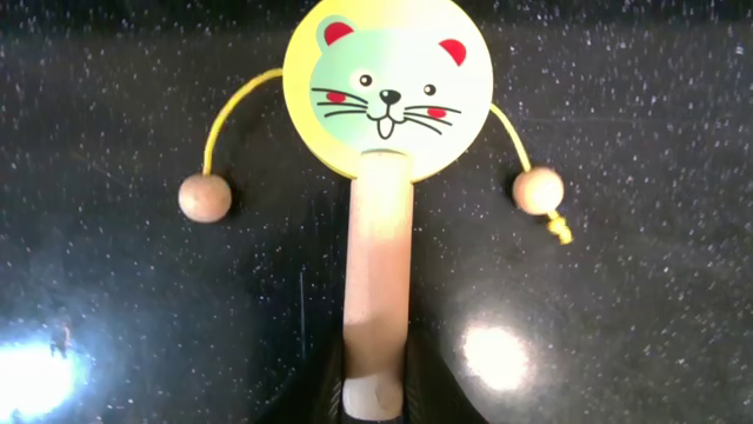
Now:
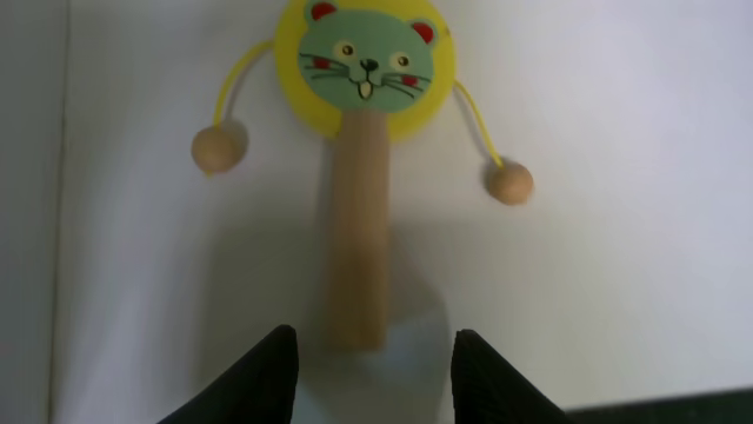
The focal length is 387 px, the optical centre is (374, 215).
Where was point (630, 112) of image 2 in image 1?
out of view
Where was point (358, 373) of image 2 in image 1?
out of view
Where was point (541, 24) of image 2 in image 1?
out of view
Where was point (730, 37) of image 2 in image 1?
out of view
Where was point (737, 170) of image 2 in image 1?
out of view
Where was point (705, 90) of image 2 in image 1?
out of view
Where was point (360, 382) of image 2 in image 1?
out of view
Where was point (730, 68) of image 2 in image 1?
out of view
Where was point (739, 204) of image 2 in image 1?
out of view
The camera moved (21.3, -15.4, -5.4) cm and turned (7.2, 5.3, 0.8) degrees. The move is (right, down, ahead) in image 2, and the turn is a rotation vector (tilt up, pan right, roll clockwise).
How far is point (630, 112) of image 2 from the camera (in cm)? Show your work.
Same point in image 1: out of view, so can't triangulate
Depth by eye ≈ 12.8 cm
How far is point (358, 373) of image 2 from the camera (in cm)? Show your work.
Same point in image 1: out of view, so can't triangulate
Depth by eye ≈ 10.1 cm
